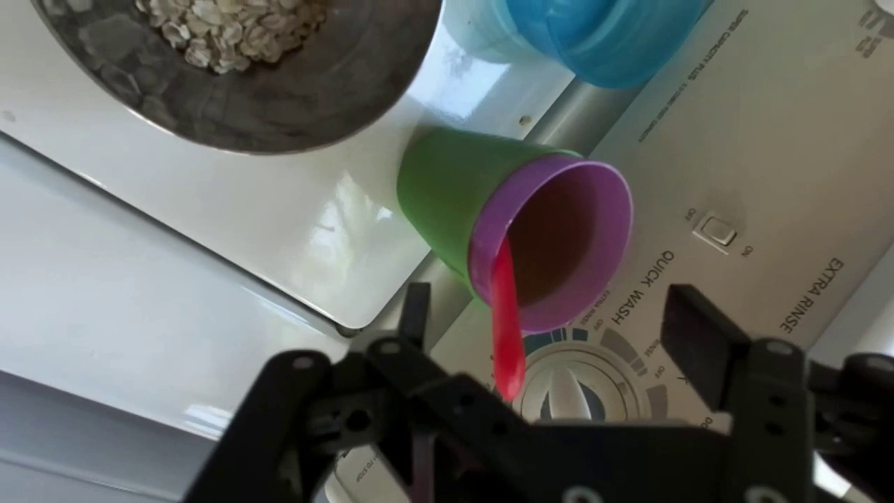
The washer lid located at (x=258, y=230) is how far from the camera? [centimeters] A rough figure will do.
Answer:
About 25 centimeters.
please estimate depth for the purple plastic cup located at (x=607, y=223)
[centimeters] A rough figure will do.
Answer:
About 23 centimeters.
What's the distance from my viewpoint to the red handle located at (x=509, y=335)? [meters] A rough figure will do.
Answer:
About 0.15 meters.
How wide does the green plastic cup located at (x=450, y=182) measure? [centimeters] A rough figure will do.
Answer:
About 6 centimeters.
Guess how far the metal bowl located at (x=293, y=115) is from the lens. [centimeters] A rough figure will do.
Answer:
About 19 centimeters.
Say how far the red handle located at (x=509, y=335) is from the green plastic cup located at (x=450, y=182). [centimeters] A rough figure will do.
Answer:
About 9 centimeters.
